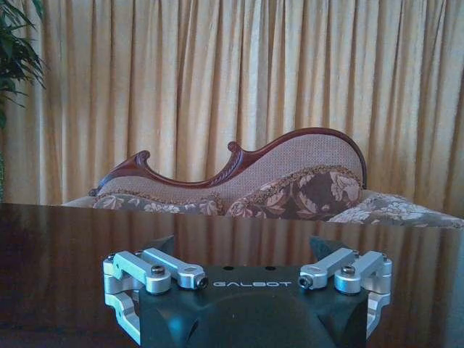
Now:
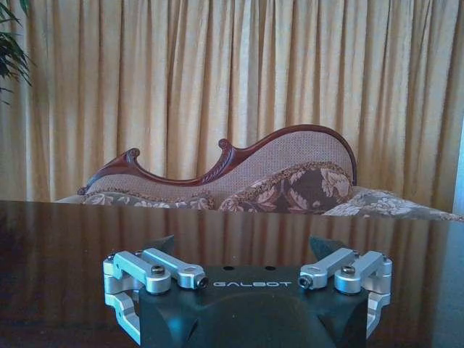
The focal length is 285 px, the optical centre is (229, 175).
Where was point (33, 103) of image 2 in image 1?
[47, 105]
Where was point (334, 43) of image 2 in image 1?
[344, 45]
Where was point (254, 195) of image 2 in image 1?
[262, 198]
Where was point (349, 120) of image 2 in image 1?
[359, 123]
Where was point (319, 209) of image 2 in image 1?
[328, 213]
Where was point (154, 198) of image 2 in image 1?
[163, 200]
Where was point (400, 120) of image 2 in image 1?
[412, 123]
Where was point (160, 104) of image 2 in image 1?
[170, 107]
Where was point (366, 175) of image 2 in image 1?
[376, 178]
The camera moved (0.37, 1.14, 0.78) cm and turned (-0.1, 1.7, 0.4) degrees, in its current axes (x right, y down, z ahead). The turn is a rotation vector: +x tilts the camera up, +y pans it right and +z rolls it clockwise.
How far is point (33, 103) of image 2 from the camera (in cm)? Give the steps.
Match in image 1: (47, 105)
Lens distortion: small
Corrected for the turn = (47, 105) rotated by (0.1, -1.7, -0.4) degrees = (34, 104)
Shift in x = 34 - 33 = 1 px, too small to triangulate
Estimated depth ≈ 225.2 cm
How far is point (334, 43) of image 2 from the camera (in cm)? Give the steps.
Match in image 1: (344, 45)
Lens distortion: small
Corrected for the turn = (344, 45) rotated by (0.1, -1.7, -0.4) degrees = (333, 45)
Shift in y = 45 - 43 = 2 px, too small to triangulate
Estimated depth ≈ 219.9 cm
